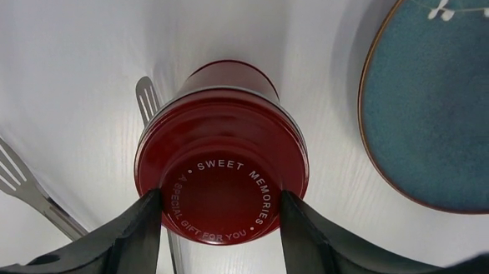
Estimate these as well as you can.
distance left right from fingers to the blue-grey round plate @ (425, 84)? Give it in centimeters.
15.5 centimetres right.
In the approach direction, what's the distance between the fingertips and the blue-grey round plate? Give it in centimeters.
About 11.8 centimetres.
